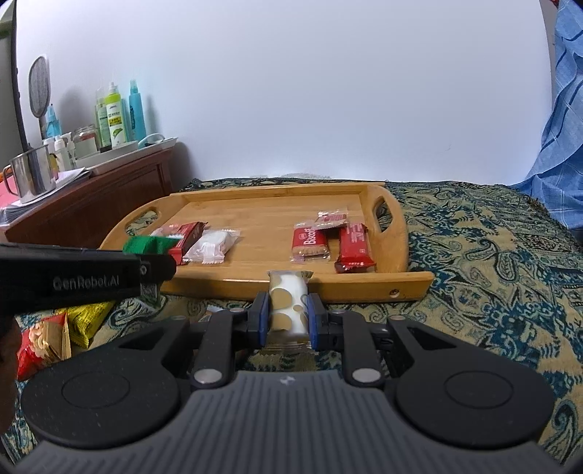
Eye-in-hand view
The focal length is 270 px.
Q1. Looking at this photo, what's the depth of the spot at [477, 285]? Answer in a sentence.
A1. The range from the camera to the spot at [477, 285] is 20.8cm.

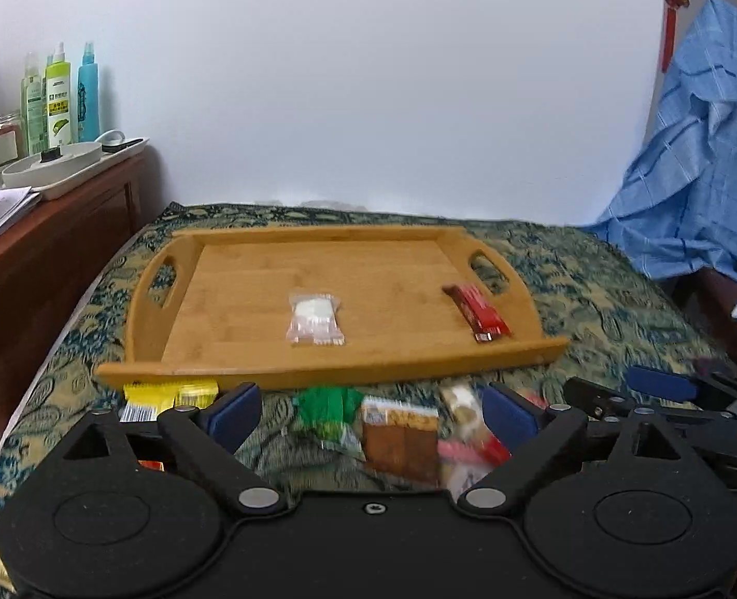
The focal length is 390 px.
Q2. Looking at this photo, what's the depth of the spot at [327, 374]? Answer in a sentence.
A2. The range from the camera to the spot at [327, 374] is 26.8cm.

